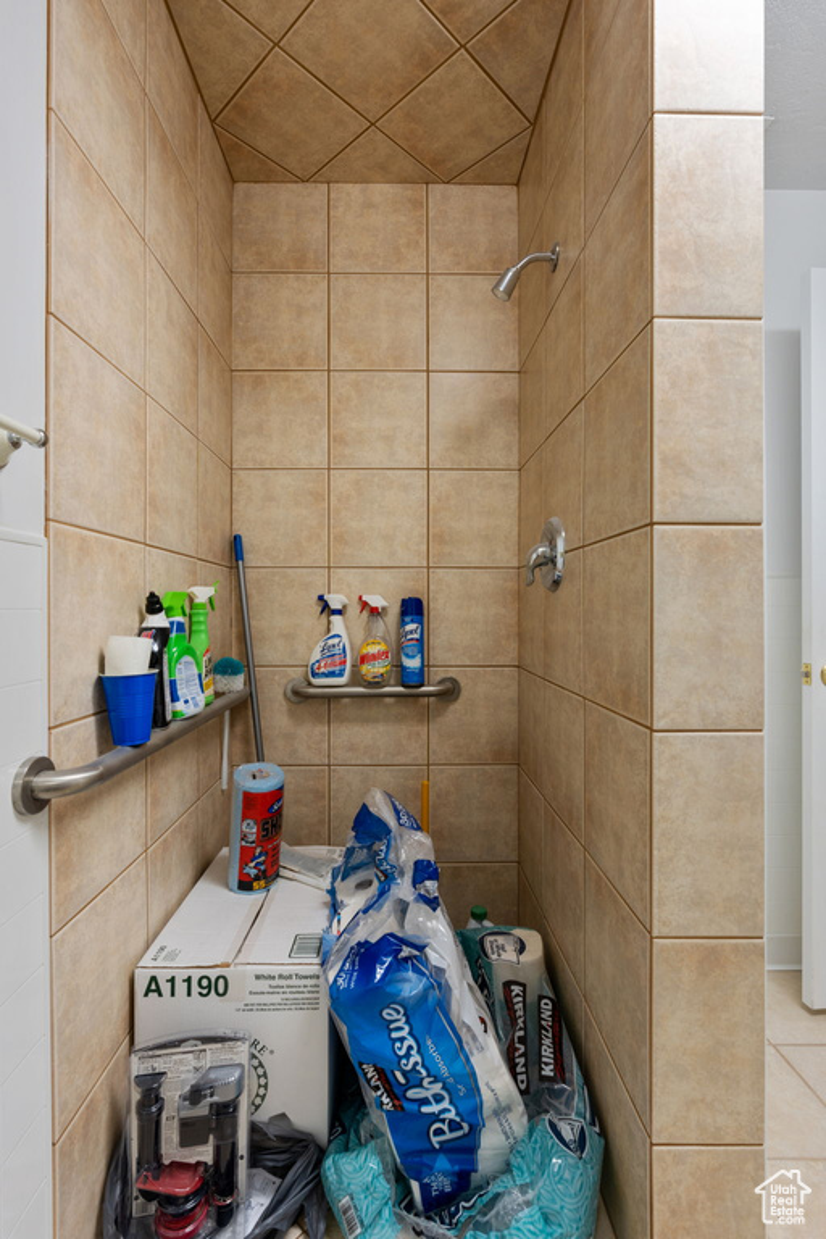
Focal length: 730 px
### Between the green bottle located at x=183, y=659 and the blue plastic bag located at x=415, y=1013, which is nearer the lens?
The nearer one is the blue plastic bag.

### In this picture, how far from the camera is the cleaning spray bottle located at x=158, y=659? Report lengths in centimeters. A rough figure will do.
141 cm, roughly.

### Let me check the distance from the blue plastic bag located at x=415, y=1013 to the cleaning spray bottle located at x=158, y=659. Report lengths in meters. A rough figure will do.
roughly 0.79 m

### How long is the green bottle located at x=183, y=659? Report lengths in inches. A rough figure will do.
Somewhere around 10 in.

